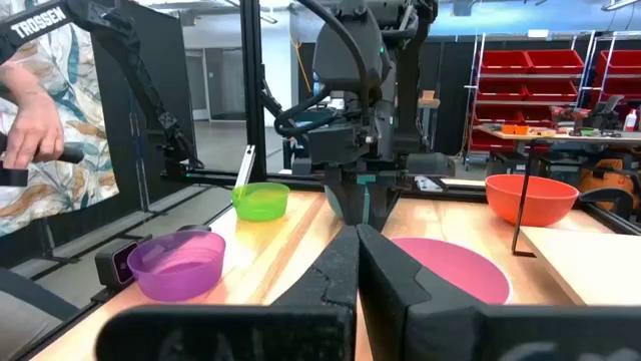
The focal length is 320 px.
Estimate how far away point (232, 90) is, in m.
4.342
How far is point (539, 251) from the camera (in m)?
0.413
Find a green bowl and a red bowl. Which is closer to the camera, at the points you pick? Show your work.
Green bowl: at (258, 199), depth ≈ 65.1 cm
Red bowl: at (548, 214), depth ≈ 54.2 cm
Comparison: 54.2 < 65.1
Answer: red bowl
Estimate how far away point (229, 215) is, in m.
0.646
